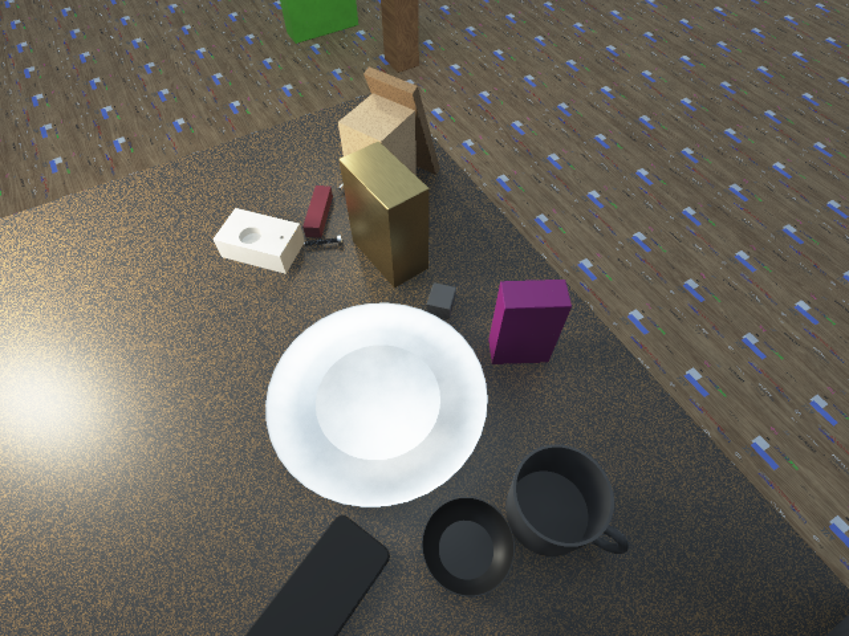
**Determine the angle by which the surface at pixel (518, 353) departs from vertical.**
Approx. 0 deg

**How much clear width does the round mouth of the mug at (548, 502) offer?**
Approx. 3.6 inches

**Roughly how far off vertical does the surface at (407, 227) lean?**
Approx. 0 deg

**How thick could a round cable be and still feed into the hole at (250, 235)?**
Approx. 1.3 inches

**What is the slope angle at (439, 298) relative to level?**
Approx. 1 deg

